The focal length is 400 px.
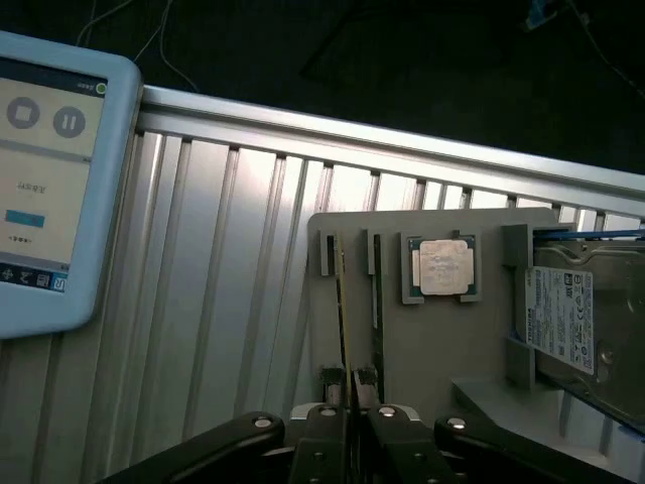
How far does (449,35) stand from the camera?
1.168 meters

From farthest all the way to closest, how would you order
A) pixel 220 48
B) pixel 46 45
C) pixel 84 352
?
pixel 220 48
pixel 84 352
pixel 46 45

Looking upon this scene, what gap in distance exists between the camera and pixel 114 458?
1.073 ft

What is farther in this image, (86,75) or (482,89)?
(482,89)

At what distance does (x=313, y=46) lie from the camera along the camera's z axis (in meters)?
1.157

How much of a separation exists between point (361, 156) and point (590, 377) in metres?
0.224

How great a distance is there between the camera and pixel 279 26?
115.9cm

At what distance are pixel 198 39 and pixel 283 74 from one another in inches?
10.76

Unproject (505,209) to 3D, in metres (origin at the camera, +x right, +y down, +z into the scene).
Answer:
(0.154, -0.032, 0.331)

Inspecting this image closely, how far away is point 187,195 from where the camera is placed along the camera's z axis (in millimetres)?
329

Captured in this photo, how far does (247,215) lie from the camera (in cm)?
33.1

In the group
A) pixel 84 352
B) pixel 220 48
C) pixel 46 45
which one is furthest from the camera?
pixel 220 48

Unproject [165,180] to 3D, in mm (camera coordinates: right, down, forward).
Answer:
(-129, -55, 328)

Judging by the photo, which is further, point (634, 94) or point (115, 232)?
point (634, 94)

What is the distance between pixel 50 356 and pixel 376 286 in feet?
0.897

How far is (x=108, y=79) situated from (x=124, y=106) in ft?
0.076

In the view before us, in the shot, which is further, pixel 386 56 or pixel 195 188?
pixel 386 56

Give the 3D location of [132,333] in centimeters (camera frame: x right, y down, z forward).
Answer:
(-15.7, 7.2, 32.7)

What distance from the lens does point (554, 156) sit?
1.179 m

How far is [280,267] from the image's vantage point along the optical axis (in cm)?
33.2

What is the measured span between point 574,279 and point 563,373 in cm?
6.5

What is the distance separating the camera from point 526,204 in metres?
0.337

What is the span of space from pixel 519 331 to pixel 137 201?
32.9 cm
